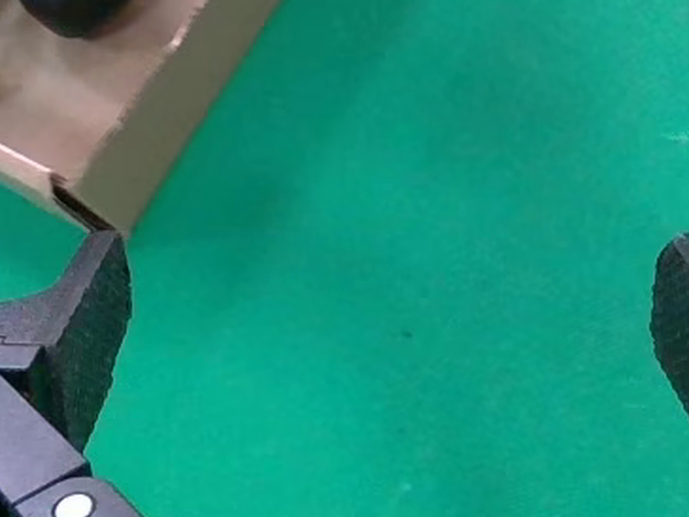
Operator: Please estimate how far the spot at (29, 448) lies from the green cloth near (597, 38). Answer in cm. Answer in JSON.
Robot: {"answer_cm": 21.4}
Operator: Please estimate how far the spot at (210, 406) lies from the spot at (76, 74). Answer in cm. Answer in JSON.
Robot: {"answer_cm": 13.2}
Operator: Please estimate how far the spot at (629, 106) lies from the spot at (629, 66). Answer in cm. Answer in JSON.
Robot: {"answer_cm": 1.3}
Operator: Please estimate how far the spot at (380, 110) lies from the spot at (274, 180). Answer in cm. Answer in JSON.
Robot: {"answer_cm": 4.0}
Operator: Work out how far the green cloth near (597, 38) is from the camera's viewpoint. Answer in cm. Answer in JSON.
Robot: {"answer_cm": 25.2}
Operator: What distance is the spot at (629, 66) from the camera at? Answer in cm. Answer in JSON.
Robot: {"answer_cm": 24.7}
